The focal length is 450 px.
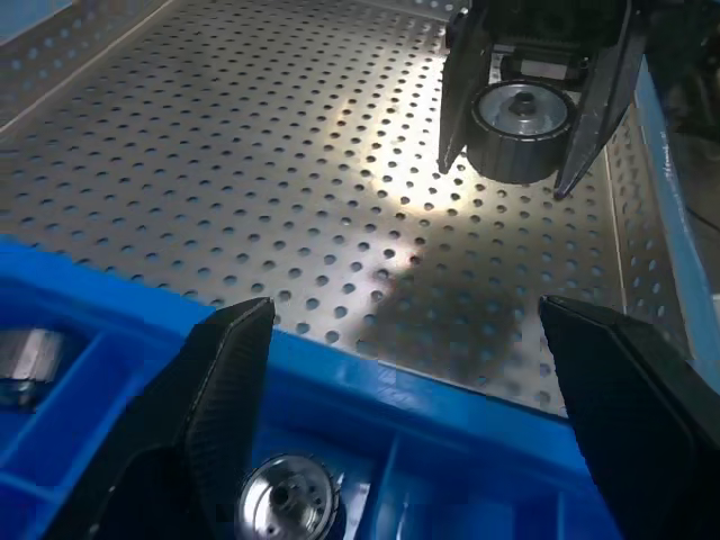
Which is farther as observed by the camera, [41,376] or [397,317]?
[397,317]

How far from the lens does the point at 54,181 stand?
0.269m

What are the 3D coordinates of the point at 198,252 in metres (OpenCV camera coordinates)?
(-0.090, -0.011, 0.245)

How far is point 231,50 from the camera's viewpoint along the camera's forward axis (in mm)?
368

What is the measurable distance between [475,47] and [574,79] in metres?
0.042

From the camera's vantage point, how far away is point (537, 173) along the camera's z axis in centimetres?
17.2

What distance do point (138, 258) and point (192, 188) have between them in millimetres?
58

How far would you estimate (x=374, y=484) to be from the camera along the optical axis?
15.9 centimetres

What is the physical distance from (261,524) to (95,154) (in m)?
0.259

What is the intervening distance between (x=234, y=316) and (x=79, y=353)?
4.88 inches

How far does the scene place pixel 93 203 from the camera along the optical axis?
26.1 centimetres

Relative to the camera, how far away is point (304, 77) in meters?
0.356

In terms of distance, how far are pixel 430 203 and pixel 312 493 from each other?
19.2cm

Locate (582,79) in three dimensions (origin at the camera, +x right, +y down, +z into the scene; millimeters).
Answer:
(89, -78, 175)

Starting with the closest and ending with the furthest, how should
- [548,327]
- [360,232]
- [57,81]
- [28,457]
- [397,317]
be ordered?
[548,327] → [28,457] → [397,317] → [360,232] → [57,81]

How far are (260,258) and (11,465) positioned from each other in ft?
0.459

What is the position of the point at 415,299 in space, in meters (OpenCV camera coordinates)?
(0.030, 0.014, 0.239)

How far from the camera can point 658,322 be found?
8.59 inches

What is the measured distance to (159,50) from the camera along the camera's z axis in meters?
0.361

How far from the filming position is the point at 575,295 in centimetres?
25.3

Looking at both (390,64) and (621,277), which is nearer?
(621,277)

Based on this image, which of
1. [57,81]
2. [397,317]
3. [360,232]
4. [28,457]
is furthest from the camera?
[57,81]

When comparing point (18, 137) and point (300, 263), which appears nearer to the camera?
point (300, 263)
